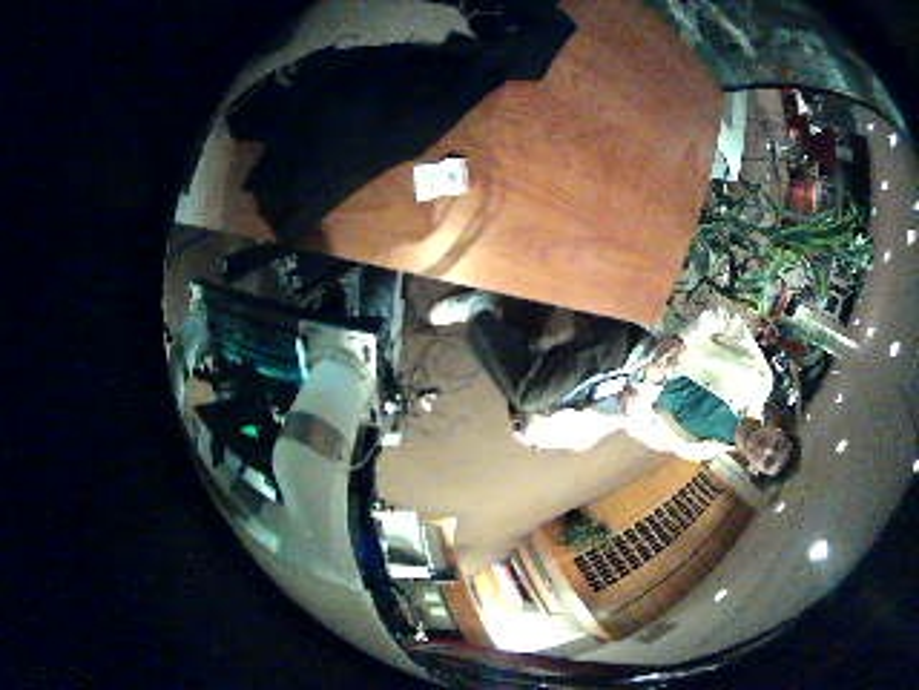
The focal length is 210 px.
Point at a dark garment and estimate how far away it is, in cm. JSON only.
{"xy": [535, 380], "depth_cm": 62.4}
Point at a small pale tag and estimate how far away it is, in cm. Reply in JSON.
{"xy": [446, 179], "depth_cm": 18.0}
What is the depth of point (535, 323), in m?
1.124
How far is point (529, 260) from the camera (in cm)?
25.3
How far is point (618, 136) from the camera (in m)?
0.235
